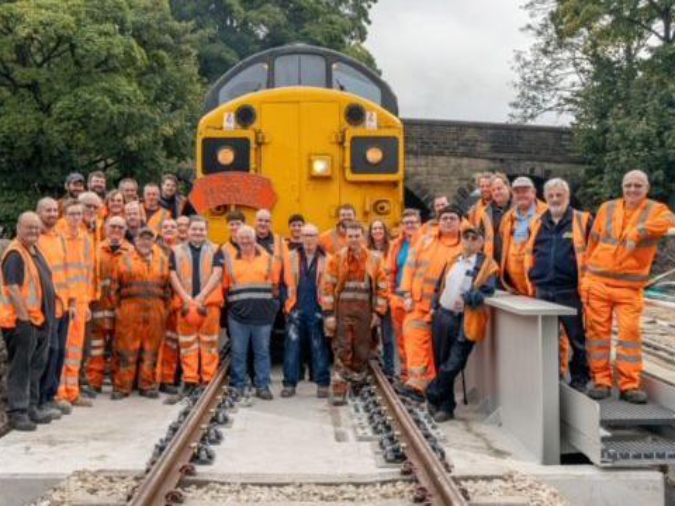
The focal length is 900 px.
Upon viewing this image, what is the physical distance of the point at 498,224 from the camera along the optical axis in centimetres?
850

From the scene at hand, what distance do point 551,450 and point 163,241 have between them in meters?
4.66

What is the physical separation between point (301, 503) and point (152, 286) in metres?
3.93

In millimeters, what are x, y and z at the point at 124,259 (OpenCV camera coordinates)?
(-2054, 61, 8615)

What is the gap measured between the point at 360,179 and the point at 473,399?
11.4ft

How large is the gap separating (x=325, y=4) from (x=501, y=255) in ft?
110

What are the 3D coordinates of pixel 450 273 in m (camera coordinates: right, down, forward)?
(0.96, 0.17, 7.70)

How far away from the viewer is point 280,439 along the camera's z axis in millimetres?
6904

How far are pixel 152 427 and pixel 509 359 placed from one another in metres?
2.94

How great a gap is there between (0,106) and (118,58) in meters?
3.10

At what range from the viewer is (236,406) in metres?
8.09

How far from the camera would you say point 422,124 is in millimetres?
29424

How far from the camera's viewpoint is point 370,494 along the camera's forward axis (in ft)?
18.0

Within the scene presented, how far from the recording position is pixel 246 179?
1068 centimetres

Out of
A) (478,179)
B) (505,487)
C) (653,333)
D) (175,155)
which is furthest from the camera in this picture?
(175,155)

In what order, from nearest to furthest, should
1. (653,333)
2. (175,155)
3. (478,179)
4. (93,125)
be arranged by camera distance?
(478,179)
(653,333)
(93,125)
(175,155)

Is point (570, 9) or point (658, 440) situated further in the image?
point (570, 9)

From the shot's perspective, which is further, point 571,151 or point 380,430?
point 571,151

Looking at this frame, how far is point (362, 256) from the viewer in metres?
8.66

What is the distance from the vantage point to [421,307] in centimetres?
814

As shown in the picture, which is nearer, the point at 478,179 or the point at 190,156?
the point at 478,179

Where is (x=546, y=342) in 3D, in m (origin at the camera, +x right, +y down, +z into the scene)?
(1.45, 0.62, 6.30)

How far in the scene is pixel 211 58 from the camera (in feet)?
119
